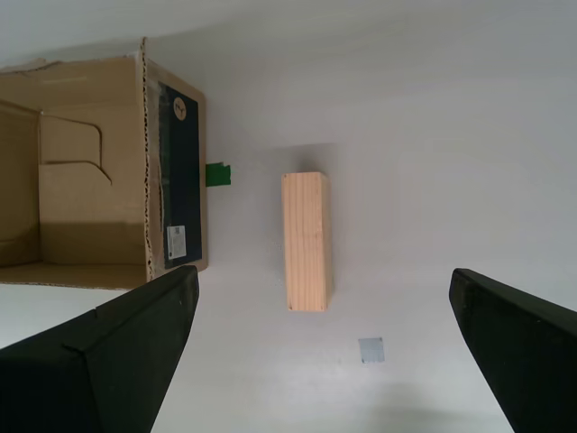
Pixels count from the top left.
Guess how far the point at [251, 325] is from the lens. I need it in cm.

Approx. 39.0 centimeters

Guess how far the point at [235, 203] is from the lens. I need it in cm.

Approx. 39.1 centimeters

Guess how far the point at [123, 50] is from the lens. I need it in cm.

Approx. 40.8 centimeters

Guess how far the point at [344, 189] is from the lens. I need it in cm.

Approx. 36.0 centimeters

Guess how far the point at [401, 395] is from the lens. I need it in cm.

Approx. 35.4 centimeters

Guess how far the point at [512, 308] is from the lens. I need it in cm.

Approx. 8.0 centimeters

